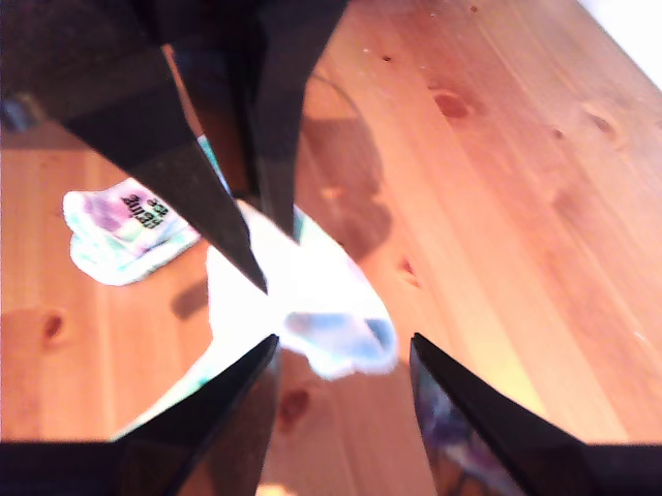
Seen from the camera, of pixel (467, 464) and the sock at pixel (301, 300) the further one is the sock at pixel (301, 300).
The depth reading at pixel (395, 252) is 39 centimetres.
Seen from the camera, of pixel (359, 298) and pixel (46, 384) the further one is pixel (46, 384).
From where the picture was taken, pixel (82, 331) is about 35 centimetres away.
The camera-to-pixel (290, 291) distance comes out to 12 centimetres.
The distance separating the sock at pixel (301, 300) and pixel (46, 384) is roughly 29 centimetres.
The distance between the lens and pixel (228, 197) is 12 centimetres.
